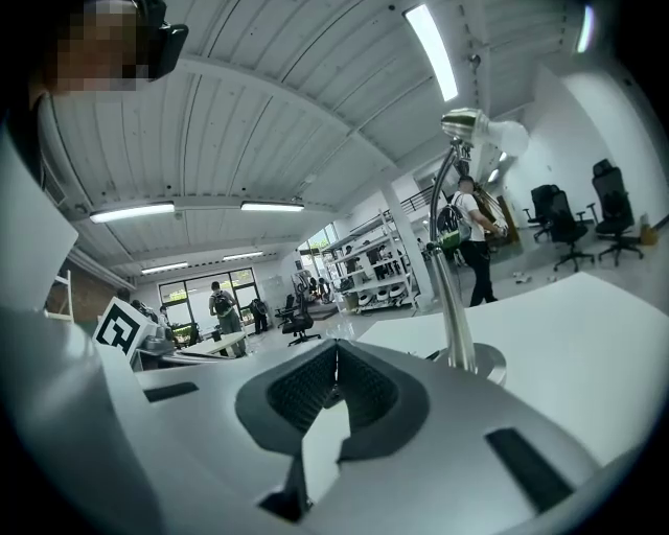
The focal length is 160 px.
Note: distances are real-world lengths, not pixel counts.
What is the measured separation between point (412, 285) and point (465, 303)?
1144 millimetres

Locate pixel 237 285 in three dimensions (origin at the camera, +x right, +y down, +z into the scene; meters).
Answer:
(-3.006, 0.627, 4.309)

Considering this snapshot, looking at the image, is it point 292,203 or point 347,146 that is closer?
point 347,146

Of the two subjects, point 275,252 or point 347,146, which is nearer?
point 347,146

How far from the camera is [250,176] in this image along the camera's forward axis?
6.714ft

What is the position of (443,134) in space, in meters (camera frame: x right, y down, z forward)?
(1.945, -2.392, 2.053)

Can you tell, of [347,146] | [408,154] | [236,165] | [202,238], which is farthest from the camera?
[202,238]

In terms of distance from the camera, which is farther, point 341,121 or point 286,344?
point 286,344

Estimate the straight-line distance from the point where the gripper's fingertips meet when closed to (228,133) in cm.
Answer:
225.9

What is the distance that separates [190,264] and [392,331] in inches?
230.30

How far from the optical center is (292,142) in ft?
5.74

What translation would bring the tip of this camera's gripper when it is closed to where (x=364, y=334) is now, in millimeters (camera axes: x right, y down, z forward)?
(116, 226, 490)

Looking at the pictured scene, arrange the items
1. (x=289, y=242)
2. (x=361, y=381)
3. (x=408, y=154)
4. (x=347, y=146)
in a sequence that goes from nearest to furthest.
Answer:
(x=361, y=381) < (x=347, y=146) < (x=408, y=154) < (x=289, y=242)

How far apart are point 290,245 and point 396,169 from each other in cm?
361.0

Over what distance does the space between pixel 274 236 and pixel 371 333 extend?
4.57 metres

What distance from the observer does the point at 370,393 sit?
2.77 inches

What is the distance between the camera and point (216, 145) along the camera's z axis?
1.32m

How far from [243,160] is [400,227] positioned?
2.93 m

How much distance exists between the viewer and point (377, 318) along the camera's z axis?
285.9cm

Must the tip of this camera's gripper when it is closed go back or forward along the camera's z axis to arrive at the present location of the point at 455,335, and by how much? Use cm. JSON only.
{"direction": "forward", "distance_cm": 9.5}

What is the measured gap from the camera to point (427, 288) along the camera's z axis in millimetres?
2834

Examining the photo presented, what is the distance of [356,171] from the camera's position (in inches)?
111.61

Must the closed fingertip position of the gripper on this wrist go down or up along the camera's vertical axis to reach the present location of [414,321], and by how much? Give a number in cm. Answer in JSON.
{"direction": "down", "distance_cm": 16.1}

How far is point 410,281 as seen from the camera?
2.84 meters

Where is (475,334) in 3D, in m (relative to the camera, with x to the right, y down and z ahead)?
(0.342, 0.173, 0.299)

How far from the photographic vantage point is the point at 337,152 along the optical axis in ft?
7.07

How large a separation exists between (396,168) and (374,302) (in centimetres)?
283.1
